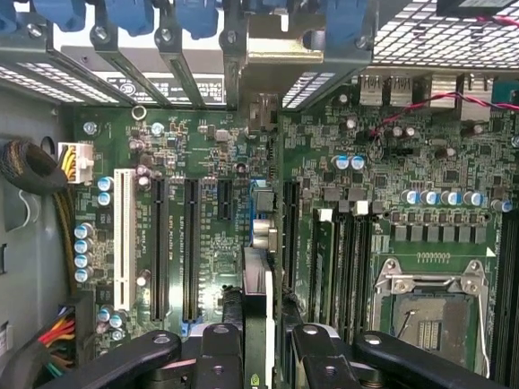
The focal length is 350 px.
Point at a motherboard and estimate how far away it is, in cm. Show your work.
Pixel: (384, 217)
Edge pixels: (76, 212), (500, 234)
Size in the image = √((500 - 76)² + (234 - 212)²) = 425 px
Physical size ≈ 27.3 cm
Depth = focal length · physical size / size in the image = 350 · 27.3 / 425 = 22.5 cm
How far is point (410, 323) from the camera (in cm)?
22.9
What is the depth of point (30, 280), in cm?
18.8
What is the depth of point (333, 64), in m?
0.12
